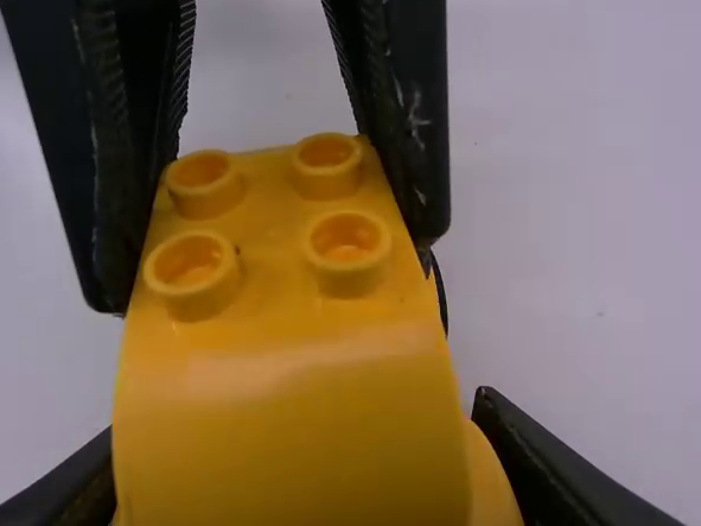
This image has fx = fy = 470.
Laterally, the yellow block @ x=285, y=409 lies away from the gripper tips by 0.4 cm to the left.
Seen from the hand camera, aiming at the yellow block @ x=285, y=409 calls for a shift up.
